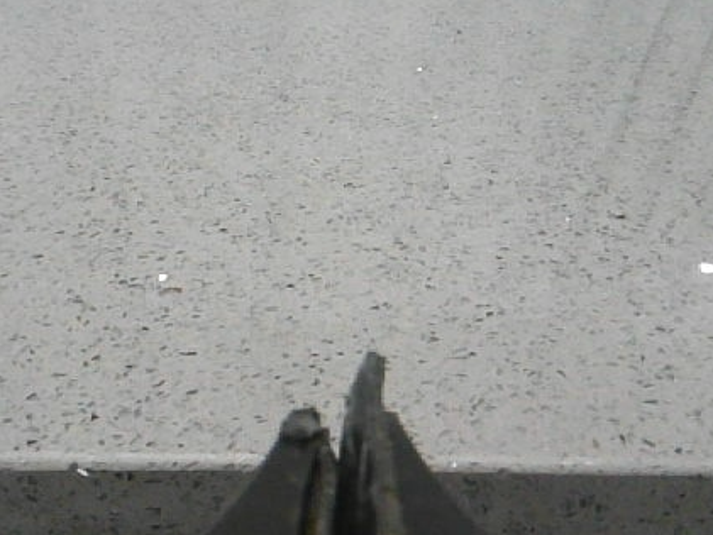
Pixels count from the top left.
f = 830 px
lens-to-surface at (400, 351) distance (cm): 21
the surface at (595, 170) to the surface at (215, 486) straight line (cm): 19
depth to the surface at (275, 391) (cm): 20
